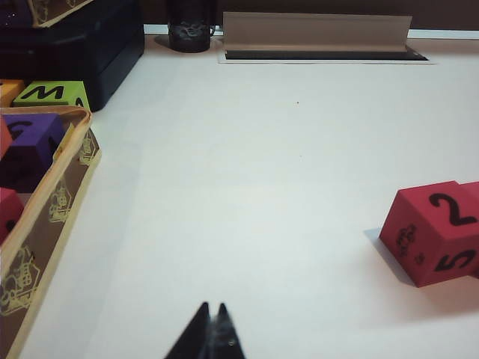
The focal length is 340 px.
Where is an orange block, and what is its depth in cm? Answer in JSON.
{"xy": [10, 87], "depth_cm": 35.2}
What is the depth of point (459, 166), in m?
0.365
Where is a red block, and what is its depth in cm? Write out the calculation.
Location: (429, 232)
Edges: (423, 186), (440, 281)
Apparent size = sqrt((440 - 423)^2 + (281 - 186)^2) = 97 px
Physical size: about 6.8 cm
Depth = focal length * physical size / apparent size = 340 * 6.8 / 97 = 23.8 cm
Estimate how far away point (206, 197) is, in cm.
30.8
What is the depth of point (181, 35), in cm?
59.7
